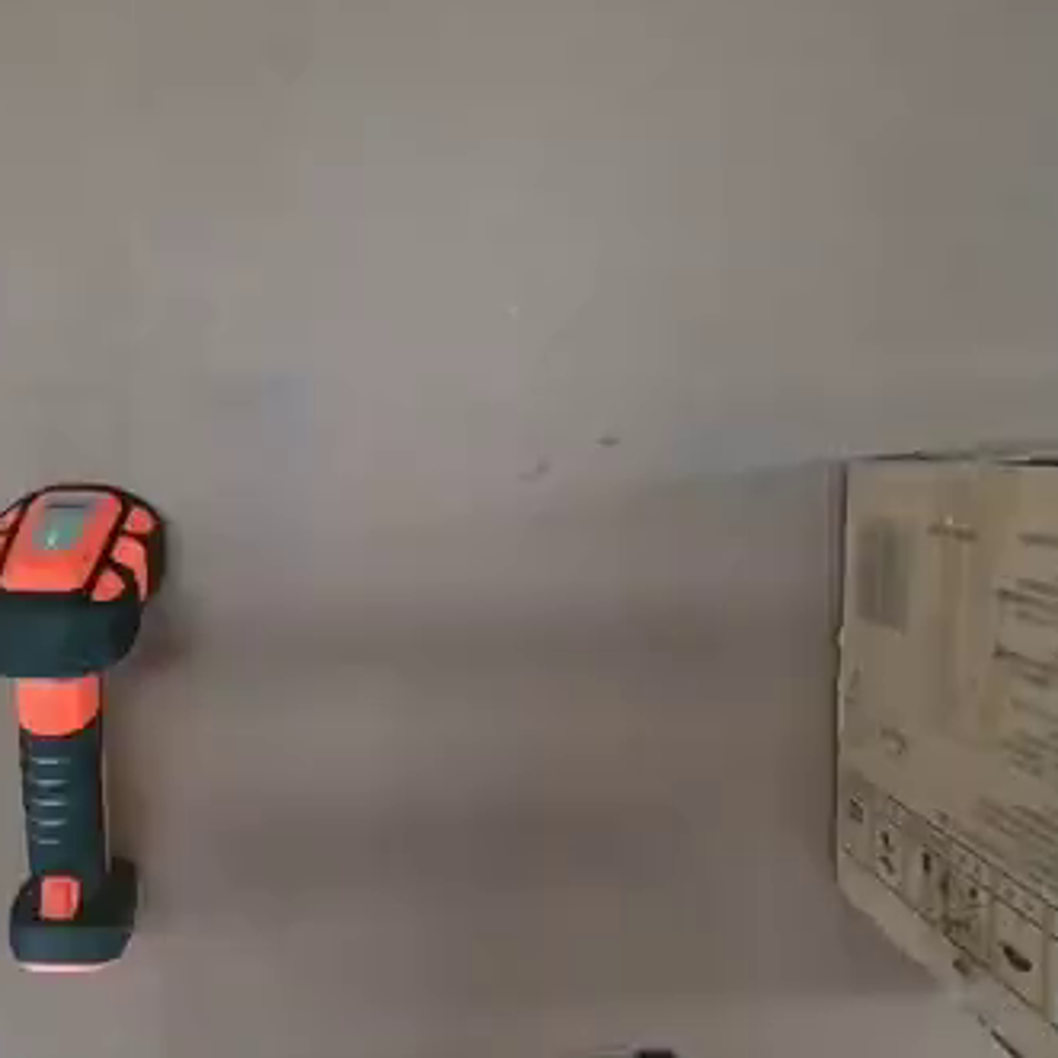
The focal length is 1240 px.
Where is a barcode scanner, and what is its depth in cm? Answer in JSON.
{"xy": [68, 567], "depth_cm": 47.2}
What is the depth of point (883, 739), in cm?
51.2
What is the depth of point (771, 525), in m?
0.550
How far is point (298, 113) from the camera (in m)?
0.514
